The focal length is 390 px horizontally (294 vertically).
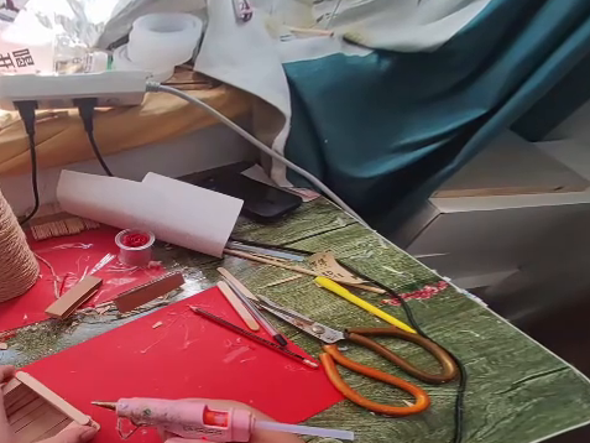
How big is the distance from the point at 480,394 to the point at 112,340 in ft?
1.21

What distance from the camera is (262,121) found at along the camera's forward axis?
618mm

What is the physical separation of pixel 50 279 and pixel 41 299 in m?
0.04

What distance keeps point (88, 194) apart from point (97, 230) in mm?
75

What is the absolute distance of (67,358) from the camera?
0.34 metres

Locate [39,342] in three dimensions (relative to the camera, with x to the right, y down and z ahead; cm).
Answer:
(-25.7, 15.7, 34.7)

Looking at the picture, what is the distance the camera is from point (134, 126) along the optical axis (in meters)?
0.50

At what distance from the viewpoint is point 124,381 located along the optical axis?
336 mm

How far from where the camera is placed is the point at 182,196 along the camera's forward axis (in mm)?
491

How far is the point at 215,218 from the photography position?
0.49m

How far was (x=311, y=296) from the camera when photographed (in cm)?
50.5

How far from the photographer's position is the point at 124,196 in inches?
18.74

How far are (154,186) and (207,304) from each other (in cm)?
19.7

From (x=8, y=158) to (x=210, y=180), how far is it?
30.5 centimetres

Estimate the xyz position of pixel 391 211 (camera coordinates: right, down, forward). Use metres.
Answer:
(0.143, -0.011, 0.806)

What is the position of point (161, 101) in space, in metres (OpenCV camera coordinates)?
(-0.156, -0.190, 0.525)

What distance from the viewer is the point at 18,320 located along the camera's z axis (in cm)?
36.0
